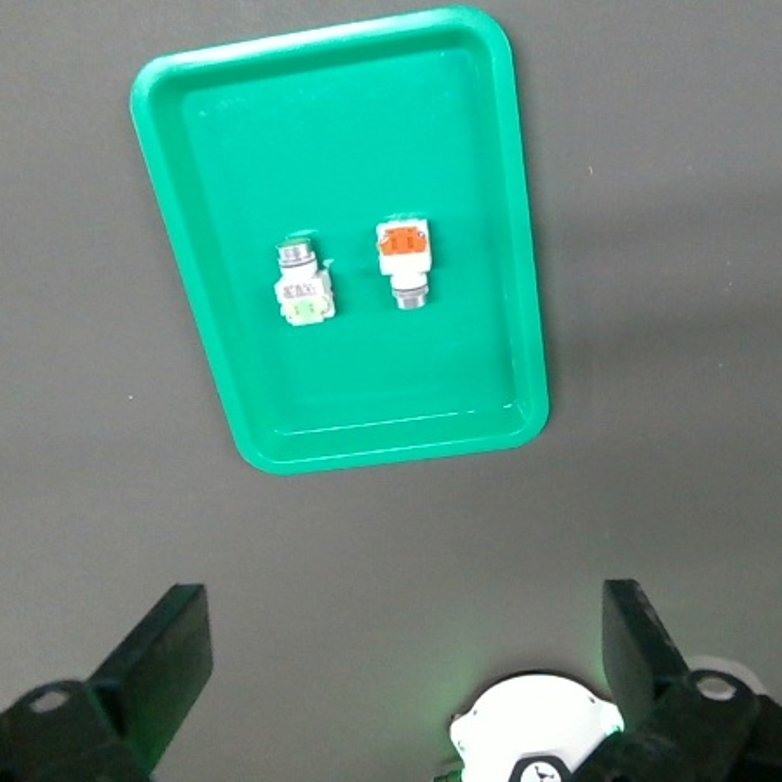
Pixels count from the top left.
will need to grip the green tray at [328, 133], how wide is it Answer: Something like 10.4 in.
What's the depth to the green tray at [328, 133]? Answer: About 19.3 in from the camera.
